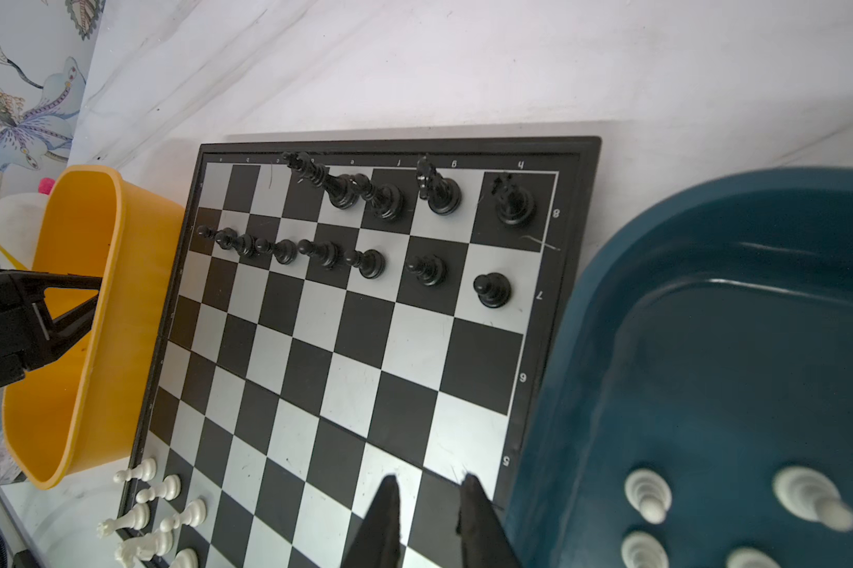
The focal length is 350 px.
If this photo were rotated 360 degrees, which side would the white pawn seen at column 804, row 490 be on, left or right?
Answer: Right.
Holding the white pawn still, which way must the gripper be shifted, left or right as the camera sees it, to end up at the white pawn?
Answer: Right.
